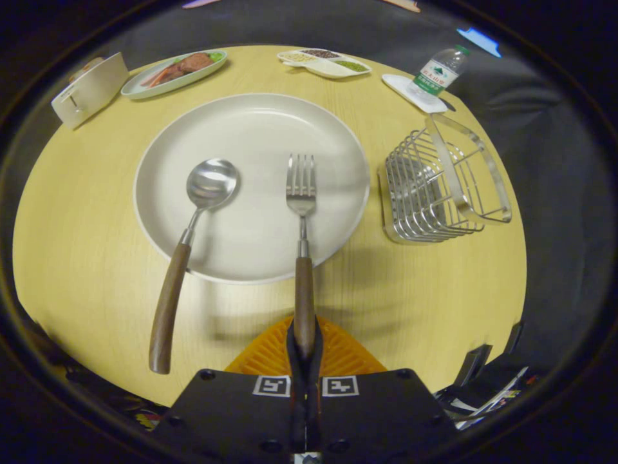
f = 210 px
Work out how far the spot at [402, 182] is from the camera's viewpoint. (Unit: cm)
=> 17.8 cm from the camera.
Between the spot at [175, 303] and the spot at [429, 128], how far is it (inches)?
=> About 8.5 in apart.
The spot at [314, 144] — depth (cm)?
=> Estimated at 20.9 cm.
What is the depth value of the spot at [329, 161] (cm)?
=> It's roughly 20.5 cm from the lens.
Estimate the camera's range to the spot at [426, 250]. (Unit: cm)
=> That's 21.3 cm.
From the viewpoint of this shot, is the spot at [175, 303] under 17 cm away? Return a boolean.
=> True
